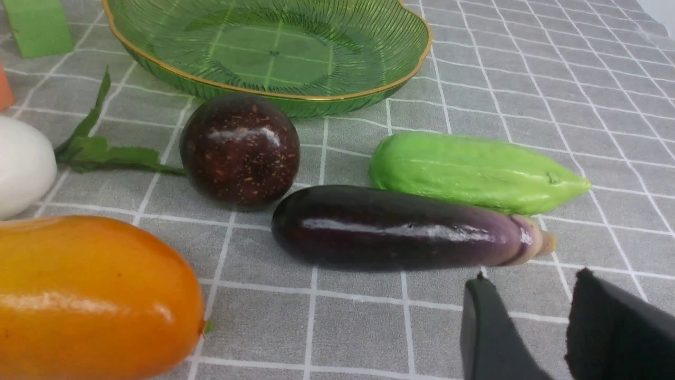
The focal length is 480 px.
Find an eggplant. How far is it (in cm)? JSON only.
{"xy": [401, 229], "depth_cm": 24.1}
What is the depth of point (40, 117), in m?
0.304
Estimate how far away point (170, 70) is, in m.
0.287
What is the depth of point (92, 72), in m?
0.347
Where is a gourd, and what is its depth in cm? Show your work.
Pixel: (469, 171)
Opposite edges: (374, 151), (585, 193)
Apparent span = √((585 - 374)² + (193 - 151)²) = 215 px
Real span ≈ 13.3 cm
Distance = focal length × real span / apparent span = 480 × 13.3 / 215 = 29.7 cm
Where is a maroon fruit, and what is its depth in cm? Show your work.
Pixel: (240, 150)
Opposite edges: (185, 125), (296, 175)
Apparent span = √((296 - 185)² + (175 - 125)²) = 122 px
Real span ≈ 6.2 cm
Distance = focal length × real span / apparent span = 480 × 6.2 / 122 = 24.4 cm
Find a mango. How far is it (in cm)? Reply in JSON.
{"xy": [90, 295], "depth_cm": 16.0}
